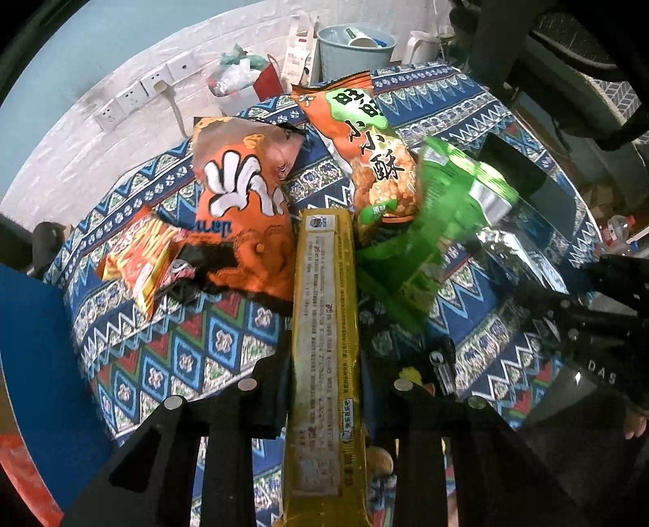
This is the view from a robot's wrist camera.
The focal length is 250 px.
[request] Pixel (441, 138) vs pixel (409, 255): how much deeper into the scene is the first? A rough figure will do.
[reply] 88 millimeters
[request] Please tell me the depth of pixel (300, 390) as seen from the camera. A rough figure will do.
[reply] 93 millimeters
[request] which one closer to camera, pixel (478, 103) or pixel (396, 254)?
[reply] pixel (396, 254)
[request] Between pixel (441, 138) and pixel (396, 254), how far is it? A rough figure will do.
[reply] 189 millimeters
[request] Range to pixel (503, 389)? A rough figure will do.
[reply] 142 millimeters
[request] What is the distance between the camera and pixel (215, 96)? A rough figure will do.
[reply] 452 millimeters
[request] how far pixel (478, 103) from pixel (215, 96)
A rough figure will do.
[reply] 561 millimeters
